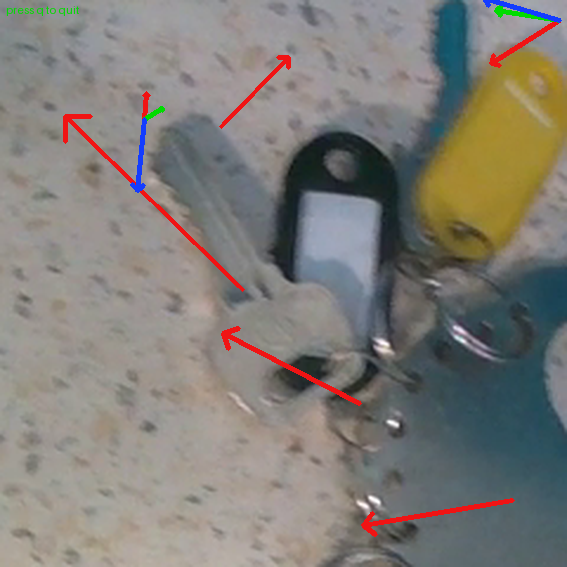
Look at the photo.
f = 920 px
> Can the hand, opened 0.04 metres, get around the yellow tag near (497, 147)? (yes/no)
yes
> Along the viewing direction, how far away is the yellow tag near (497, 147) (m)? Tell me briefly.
Looks like 0.179 metres.
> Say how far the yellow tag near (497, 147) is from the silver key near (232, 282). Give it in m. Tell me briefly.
Somewhere around 0.059 metres.
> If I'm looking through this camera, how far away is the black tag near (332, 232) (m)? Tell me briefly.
Somewhere near 0.168 metres.
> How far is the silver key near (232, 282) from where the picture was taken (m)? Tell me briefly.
Roughly 0.160 metres.
